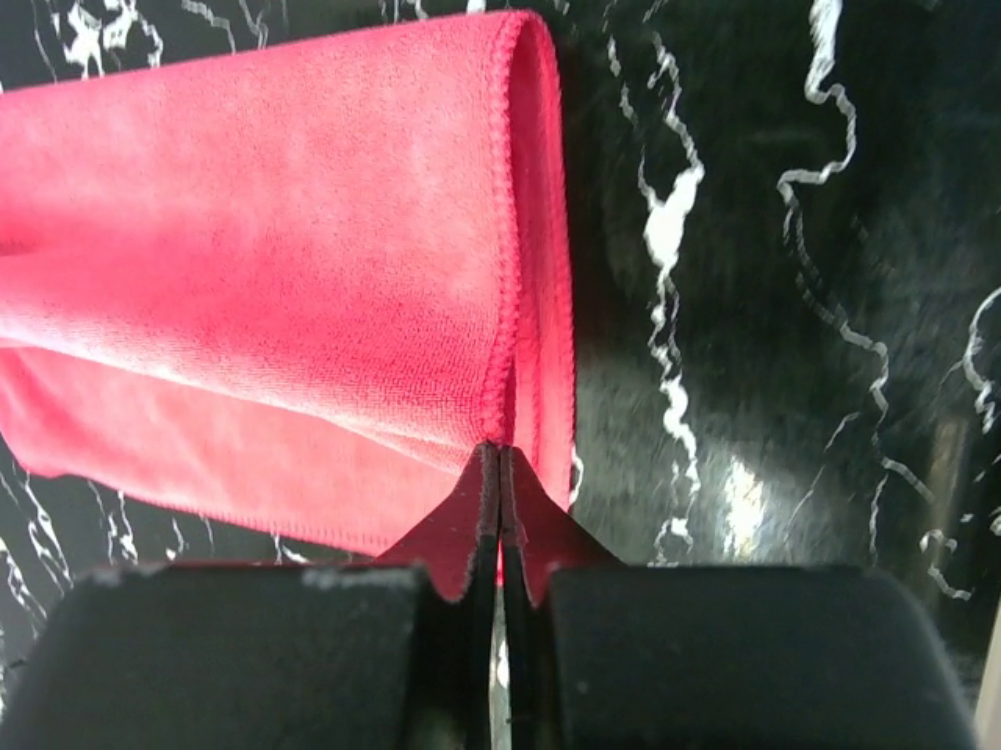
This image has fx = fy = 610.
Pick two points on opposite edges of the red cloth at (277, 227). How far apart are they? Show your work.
Real size ≈ 18.2 cm
Opposite edges: (267, 50), (295, 536)
Apparent size = √((295 − 267)² + (536 − 50)²) = 487 px
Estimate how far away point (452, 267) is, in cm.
16.8
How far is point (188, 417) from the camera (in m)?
0.25
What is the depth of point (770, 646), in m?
0.03
